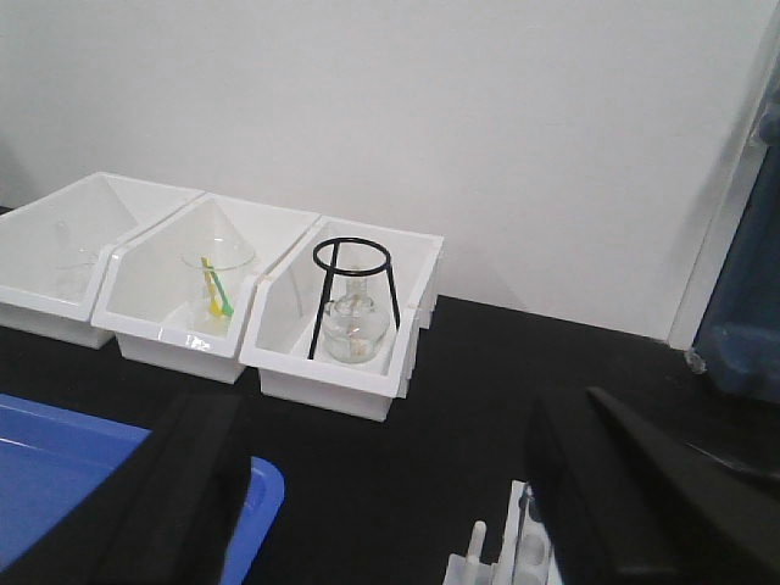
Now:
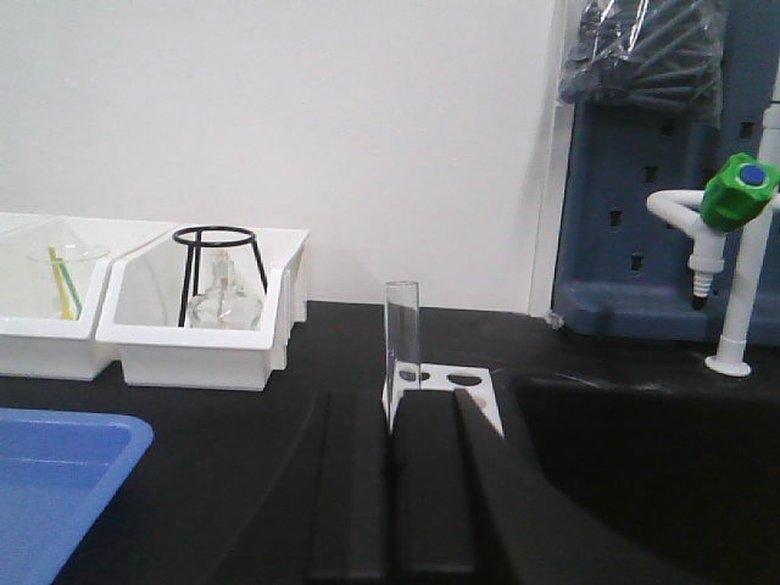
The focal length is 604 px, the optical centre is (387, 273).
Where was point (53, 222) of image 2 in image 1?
[204, 203]
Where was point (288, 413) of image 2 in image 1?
[406, 458]
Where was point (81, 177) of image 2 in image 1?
[230, 152]
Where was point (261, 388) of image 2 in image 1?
[382, 419]
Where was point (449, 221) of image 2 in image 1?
[595, 237]
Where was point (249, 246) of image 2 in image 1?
[384, 274]
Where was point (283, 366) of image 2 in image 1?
[404, 394]
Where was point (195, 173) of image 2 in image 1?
[337, 160]
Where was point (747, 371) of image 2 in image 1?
out of view
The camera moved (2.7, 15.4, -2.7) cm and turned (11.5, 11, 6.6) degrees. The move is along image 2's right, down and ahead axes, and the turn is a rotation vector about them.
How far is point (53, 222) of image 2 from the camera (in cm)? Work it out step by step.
Match in image 1: (204, 203)
Lens distortion: small
Corrected for the turn = (204, 203) rotated by (-11.5, -11, -6.6) degrees = (67, 354)
Disparity in y = 354 − 222 = 132 px
Pixels from centre = 354 − 273 = 81 px
Depth = (focal length × move down − pixels from centre × move ahead) ÷ disparity = (604 × 15.4 − 81 × (-2.7)) ÷ 132 = (9301.6 − (-218.7)) ÷ 132 = 9520.3 ÷ 132 = 72.1 cm
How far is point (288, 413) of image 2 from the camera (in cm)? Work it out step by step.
Match in image 1: (406, 458)
Lens distortion: small
Corrected for the turn = (406, 458) rotated by (-11.5, -11, -6.6) degrees = (316, 607)
Disparity in y = 607 − 413 = 194 px
Pixels from centre = 607 − 273 = 334 px
Depth = (focal length × move down − pixels from centre × move ahead) ÷ disparity = (604 × 15.4 − 334 × (-2.7)) ÷ 194 = (9301.6 − (-901.8)) ÷ 194 = 10203.4 ÷ 194 = 52.6 cm
